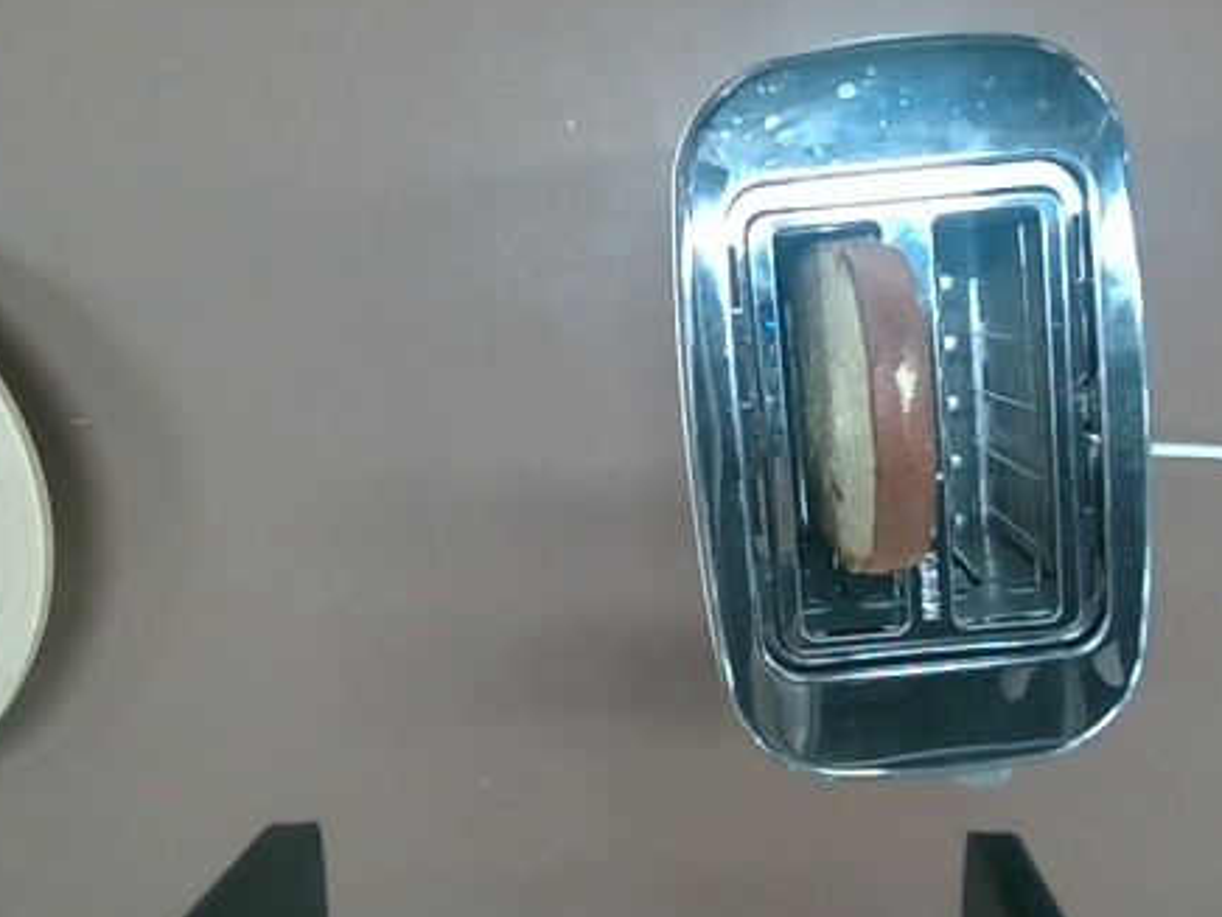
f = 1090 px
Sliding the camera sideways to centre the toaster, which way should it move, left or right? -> right
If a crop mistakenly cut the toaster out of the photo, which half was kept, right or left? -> left
